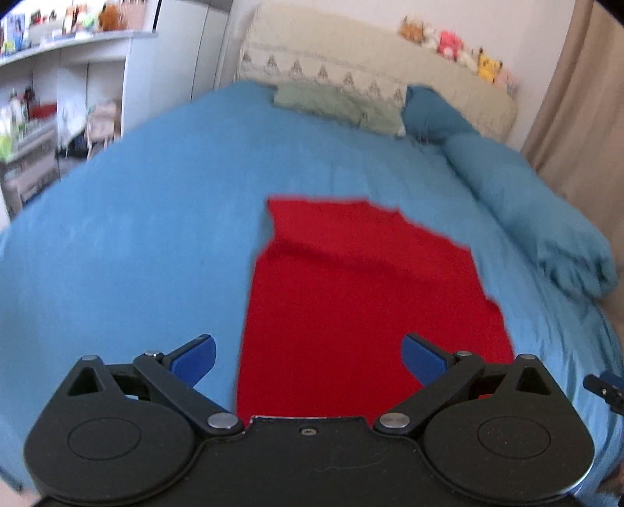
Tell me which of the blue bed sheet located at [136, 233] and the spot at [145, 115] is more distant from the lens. The spot at [145, 115].
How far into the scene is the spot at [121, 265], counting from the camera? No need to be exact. 32 cm.
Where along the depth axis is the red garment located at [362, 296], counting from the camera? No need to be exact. 41 cm.
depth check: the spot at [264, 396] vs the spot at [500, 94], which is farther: The spot at [500, 94].
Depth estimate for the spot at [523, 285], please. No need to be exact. 60 cm.
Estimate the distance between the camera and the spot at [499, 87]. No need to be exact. 136 cm.
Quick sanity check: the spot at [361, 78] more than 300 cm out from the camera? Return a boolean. False
